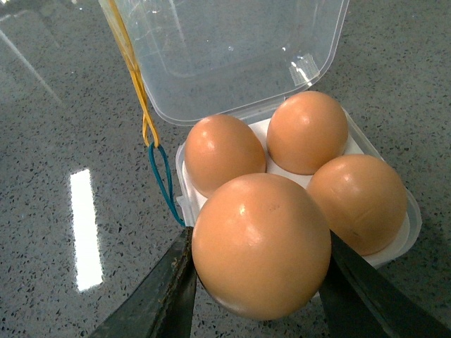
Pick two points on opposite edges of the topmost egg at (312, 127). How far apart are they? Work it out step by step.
Real span ≈ 4.1 cm
Edge pixels: (271, 156), (341, 108)
Span in pixels = √((341 − 271)² + (156 − 108)²) = 85 px
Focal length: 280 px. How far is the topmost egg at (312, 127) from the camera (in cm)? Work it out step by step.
Distance = focal length × real span ÷ span in pixels = 280 × 4.1 ÷ 85 = 13.5 cm
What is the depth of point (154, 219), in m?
0.178
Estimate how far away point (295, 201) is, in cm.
7.6
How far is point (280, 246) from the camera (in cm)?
7.0
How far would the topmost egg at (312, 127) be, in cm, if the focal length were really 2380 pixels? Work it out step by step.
Distance = focal length × real span ÷ span in pixels = 2380 × 4.1 ÷ 85 = 114.8 cm
